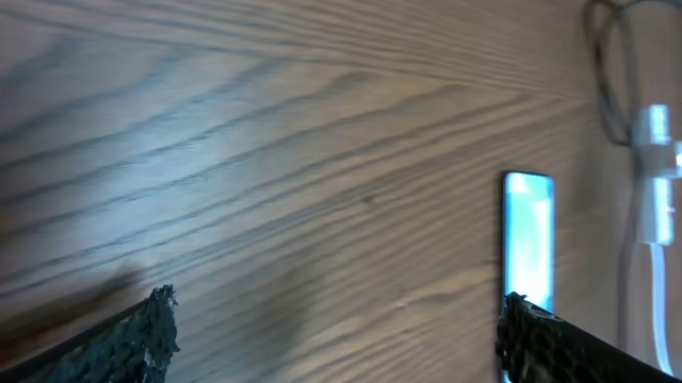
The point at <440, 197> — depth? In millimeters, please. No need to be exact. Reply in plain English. About 210mm.
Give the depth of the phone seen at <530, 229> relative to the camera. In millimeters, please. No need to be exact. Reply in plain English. Around 265mm.
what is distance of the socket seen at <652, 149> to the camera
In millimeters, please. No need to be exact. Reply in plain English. Roughly 477mm from the viewpoint.
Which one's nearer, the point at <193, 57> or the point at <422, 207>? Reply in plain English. The nearer one is the point at <193, 57>.
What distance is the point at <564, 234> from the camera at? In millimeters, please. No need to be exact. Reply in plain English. Maybe 331mm.
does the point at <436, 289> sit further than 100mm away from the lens Yes.
